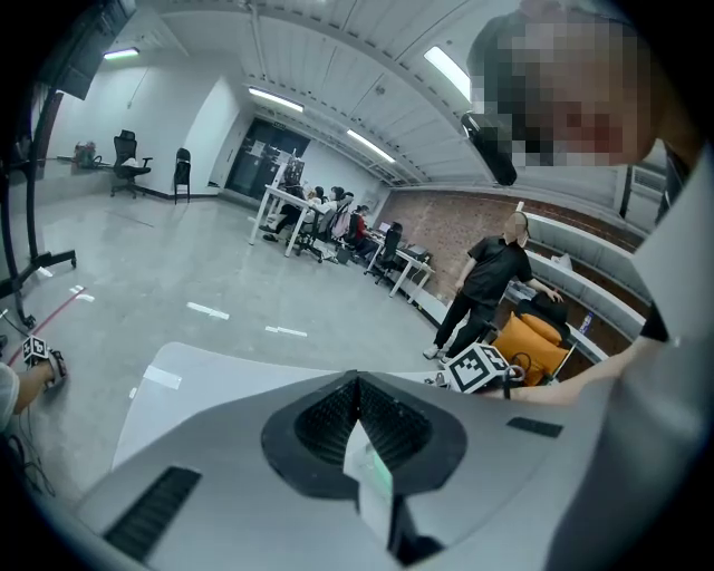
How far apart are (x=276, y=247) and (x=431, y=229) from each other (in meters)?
3.02

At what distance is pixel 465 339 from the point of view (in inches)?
53.46

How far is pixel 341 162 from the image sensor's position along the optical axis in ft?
13.06

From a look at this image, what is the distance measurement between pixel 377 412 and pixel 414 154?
4437 mm

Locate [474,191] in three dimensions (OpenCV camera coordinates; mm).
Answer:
(2260, -1835, 2482)

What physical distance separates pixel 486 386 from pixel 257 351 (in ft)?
2.96

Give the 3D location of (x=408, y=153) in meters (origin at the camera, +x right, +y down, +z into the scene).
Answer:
(1.242, -3.047, 3.066)

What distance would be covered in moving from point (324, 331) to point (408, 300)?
7.724ft

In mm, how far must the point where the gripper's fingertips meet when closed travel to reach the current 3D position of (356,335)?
1274

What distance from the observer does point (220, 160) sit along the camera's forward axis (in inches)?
123.19

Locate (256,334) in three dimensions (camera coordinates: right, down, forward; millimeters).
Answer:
(-538, 247, 848)

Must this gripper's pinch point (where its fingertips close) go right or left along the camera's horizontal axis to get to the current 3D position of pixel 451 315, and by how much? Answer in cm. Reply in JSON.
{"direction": "right", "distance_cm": 95.9}

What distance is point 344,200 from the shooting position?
2.32 metres

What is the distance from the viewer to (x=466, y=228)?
2556 mm

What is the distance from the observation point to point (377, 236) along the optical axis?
4.03m

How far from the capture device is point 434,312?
2.71 m

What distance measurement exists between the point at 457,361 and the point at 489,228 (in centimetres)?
301.8

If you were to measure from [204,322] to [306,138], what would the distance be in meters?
5.00

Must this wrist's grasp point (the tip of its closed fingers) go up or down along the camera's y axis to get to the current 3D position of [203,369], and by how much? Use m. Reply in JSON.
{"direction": "down", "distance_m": 0.076}

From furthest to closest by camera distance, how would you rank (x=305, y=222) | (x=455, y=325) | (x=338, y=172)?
(x=338, y=172) > (x=305, y=222) > (x=455, y=325)

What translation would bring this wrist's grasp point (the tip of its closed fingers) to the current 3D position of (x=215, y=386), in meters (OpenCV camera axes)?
(-0.219, 0.096, 0.085)

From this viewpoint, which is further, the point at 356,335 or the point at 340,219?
the point at 340,219

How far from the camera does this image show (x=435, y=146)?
2391mm

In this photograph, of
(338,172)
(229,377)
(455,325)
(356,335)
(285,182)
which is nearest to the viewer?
(229,377)

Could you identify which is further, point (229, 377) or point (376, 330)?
point (376, 330)

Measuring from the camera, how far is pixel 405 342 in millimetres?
1621

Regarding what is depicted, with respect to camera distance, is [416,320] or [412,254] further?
[412,254]
